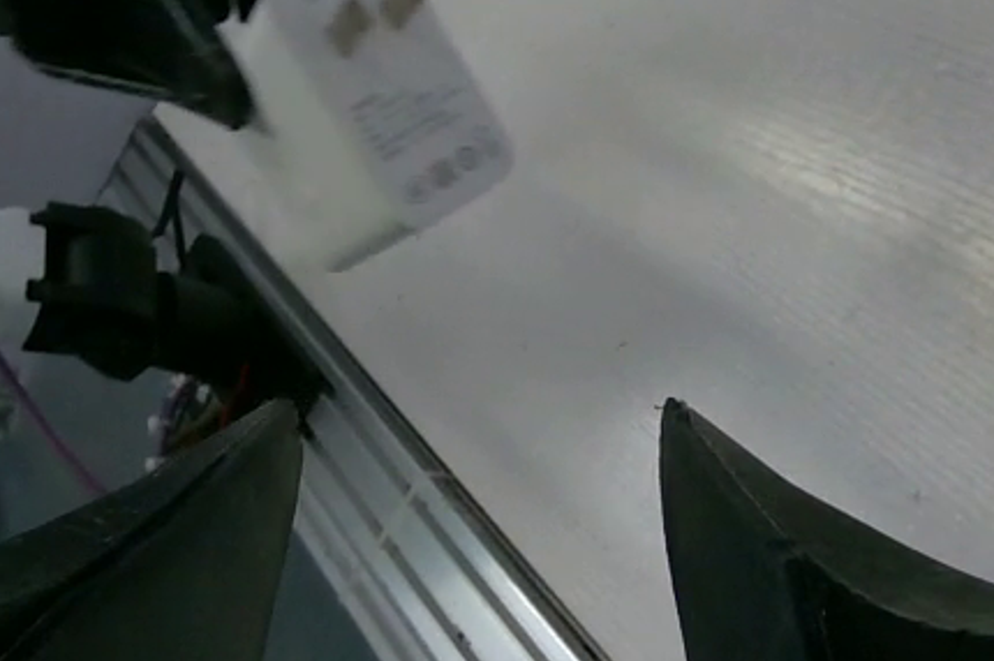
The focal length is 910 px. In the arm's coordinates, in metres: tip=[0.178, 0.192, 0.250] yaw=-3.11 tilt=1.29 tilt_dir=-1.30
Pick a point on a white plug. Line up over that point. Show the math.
White plug: at (380, 135)
Spot straight below the gripper: (939, 525)
Error right in the picture ≈ -0.018 m
Error up in the picture ≈ 0.056 m
Picture right, in the arm's axes = (cos(yaw), sin(yaw)) = (cos(-3.11), sin(-3.11)) = (-1.000, -0.032)
Picture up, in the arm's axes = (-sin(yaw), cos(yaw)) = (0.032, -1.000)
Move = error right * picture right + error up * picture up = -0.018 * (-1.000, -0.032) + 0.056 * (0.032, -1.000) = (0.020, -0.055) m
Target = tip + move = (0.178, 0.192) + (0.020, -0.055) = (0.198, 0.137) m
Distance to move = sqrt(0.020^2 + (-0.055)^2) = 0.059 m
Lined up before the move (within 0.02 m)? 0.059 >= 0.02, so no
